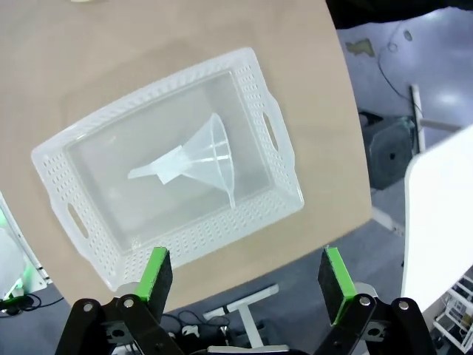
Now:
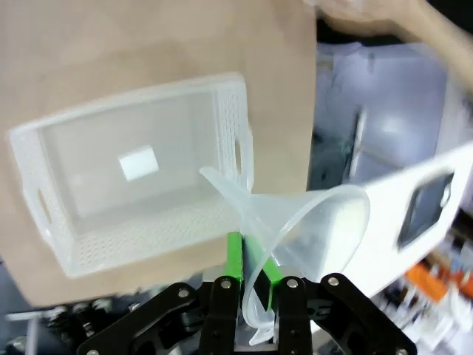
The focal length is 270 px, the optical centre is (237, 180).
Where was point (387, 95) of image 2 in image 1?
[434, 59]
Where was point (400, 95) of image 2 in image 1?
[446, 55]
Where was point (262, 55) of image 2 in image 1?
[272, 25]
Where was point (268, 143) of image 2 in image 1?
[308, 116]
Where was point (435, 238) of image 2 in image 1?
out of view
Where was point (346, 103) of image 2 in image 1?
[397, 77]
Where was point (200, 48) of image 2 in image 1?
[204, 34]
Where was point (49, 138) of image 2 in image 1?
[76, 157]
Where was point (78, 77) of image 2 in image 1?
[91, 92]
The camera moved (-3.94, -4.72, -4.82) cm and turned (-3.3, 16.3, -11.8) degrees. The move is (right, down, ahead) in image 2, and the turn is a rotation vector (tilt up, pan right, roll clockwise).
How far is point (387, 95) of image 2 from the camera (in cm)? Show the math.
Same point in image 1: (434, 59)
Lens distortion: too large to triangulate
Depth by eye ≈ 187.7 cm
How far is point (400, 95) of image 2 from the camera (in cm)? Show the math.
Same point in image 1: (446, 55)
Lens distortion: too large to triangulate
Depth by eye ≈ 194.3 cm
